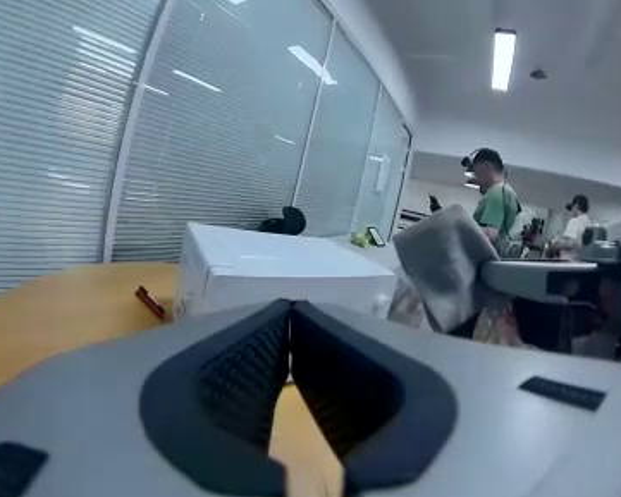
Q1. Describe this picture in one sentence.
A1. A gripper with dark, textured fingers faces a white box on a wooden table beside glass panels with blinds, with people wearing dark caps in the background.

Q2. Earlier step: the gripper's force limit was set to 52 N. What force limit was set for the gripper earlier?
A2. The gripper's force limit was set to 52 N.

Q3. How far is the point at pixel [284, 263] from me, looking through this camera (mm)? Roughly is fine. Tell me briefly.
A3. 496 mm, roughly.

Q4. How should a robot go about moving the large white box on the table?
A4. Grip an edge gently and move it slowly.

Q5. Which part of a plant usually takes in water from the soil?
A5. The roots

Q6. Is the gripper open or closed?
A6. Closed or nearly closed at the tips

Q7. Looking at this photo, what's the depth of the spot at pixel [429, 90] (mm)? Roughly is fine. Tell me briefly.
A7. Around 3332 mm.

